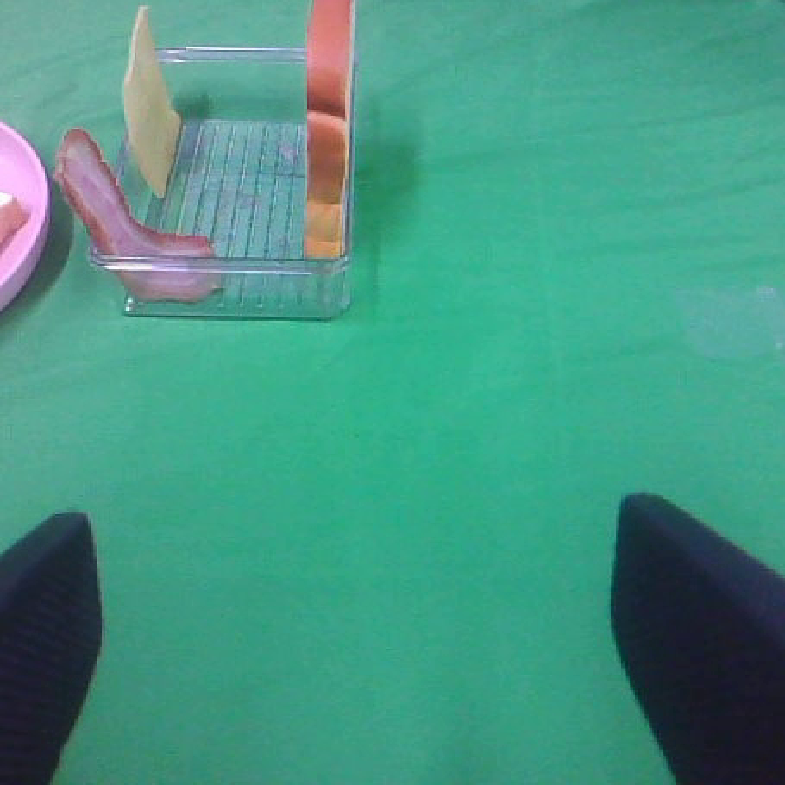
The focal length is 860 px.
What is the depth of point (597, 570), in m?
0.377
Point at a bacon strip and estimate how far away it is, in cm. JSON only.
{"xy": [87, 180], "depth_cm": 43.4}
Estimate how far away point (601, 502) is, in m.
0.399
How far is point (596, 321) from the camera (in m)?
0.469
